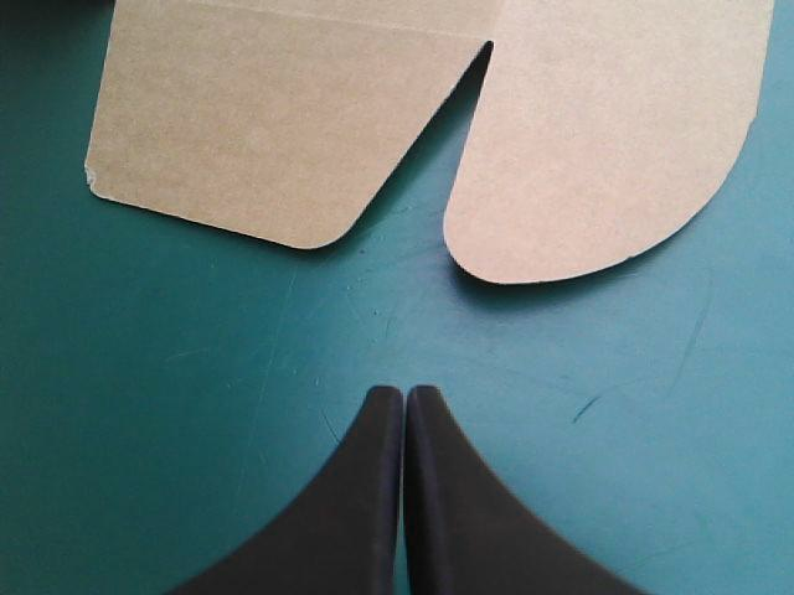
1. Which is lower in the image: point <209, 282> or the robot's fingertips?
the robot's fingertips
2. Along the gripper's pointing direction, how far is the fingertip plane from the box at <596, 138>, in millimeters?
115
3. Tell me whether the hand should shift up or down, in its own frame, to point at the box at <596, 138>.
up
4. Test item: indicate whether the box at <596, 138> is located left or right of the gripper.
right
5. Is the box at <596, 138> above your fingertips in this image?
yes
